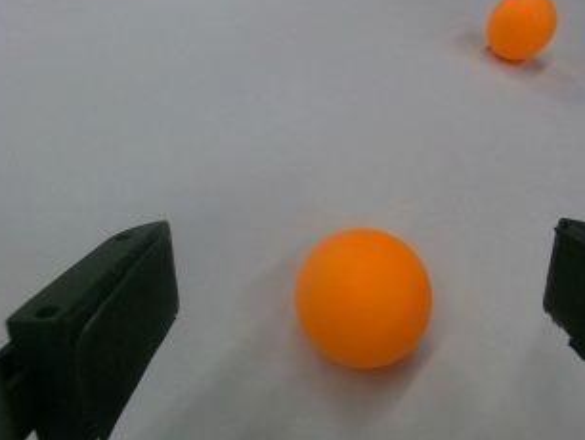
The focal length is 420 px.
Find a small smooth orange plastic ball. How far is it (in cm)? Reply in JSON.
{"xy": [362, 291], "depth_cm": 10.8}
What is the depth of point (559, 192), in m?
0.193
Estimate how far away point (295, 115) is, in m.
0.211
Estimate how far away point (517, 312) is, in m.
0.148
